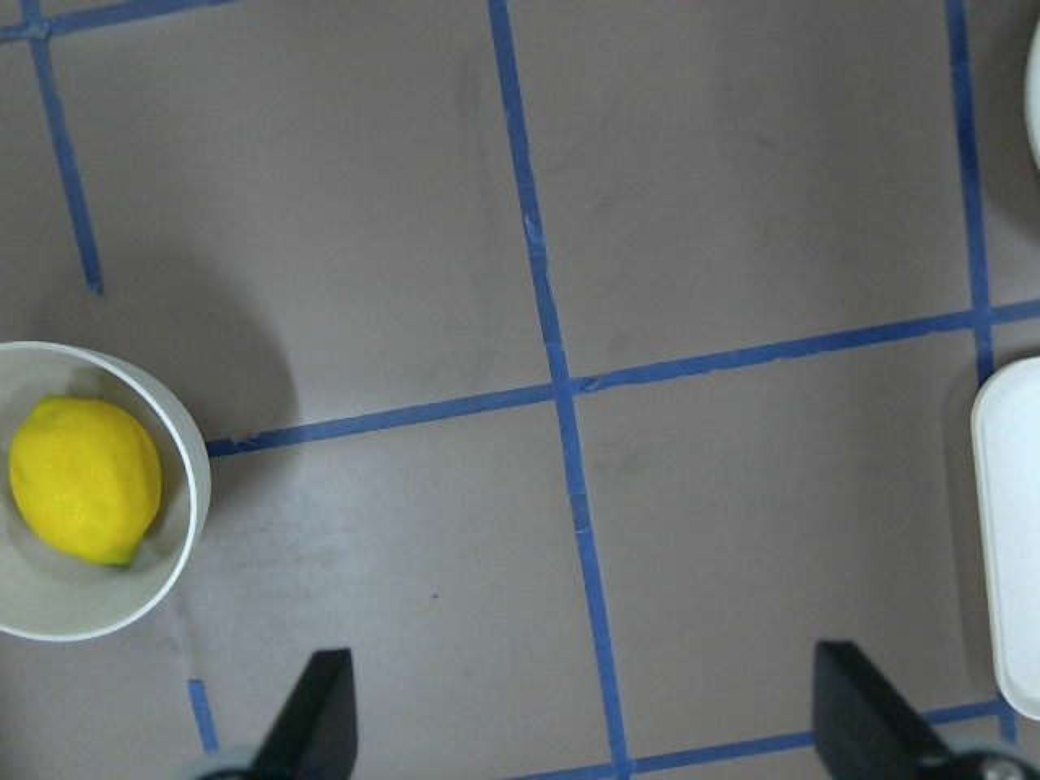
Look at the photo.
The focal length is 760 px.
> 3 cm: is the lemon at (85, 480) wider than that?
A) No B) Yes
B)
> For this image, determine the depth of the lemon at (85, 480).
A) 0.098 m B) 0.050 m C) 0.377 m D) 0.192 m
C)
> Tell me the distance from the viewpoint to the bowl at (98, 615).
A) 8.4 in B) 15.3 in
B)
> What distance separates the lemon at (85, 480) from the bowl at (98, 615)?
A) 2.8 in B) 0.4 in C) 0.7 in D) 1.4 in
A)
